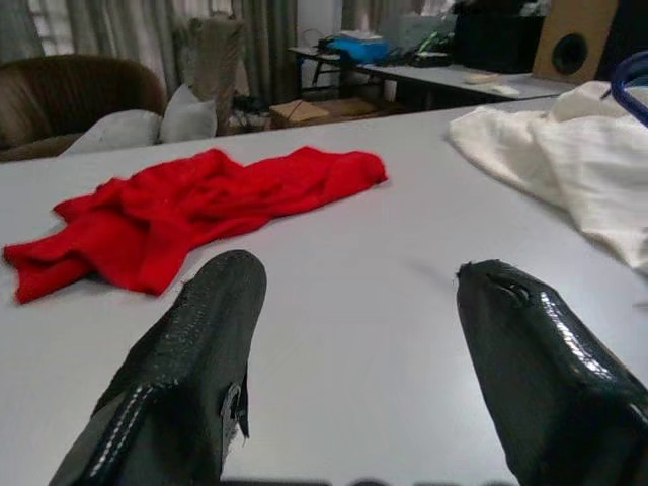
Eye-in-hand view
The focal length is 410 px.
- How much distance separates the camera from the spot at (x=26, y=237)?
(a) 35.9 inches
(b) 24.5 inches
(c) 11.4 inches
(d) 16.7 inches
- (d)
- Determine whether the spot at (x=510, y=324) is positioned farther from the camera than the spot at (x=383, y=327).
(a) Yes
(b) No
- (b)
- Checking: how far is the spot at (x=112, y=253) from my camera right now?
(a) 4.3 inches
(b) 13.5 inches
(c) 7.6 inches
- (b)
